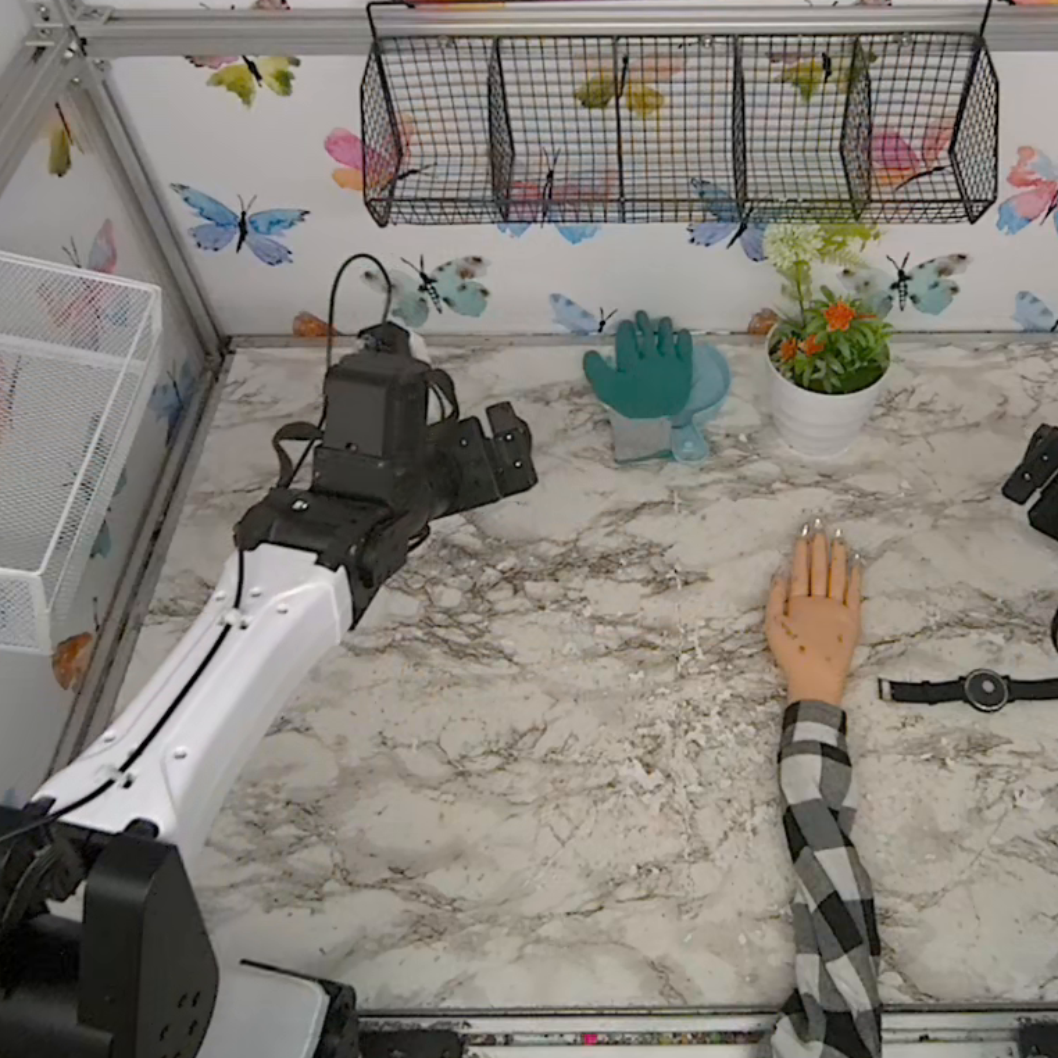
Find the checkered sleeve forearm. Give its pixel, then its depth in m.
(819, 1054), 0.707 m
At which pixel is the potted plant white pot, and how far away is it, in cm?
(828, 363), 102.6 cm
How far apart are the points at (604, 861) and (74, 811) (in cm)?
50.9
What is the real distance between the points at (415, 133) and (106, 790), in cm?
72.0
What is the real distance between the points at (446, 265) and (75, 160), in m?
0.377
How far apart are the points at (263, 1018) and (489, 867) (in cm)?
28.8
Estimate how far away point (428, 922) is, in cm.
82.8
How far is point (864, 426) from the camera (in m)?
1.123
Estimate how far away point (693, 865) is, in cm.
85.5
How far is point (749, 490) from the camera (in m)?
1.094
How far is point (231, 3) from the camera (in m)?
0.956
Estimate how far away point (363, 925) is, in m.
0.827
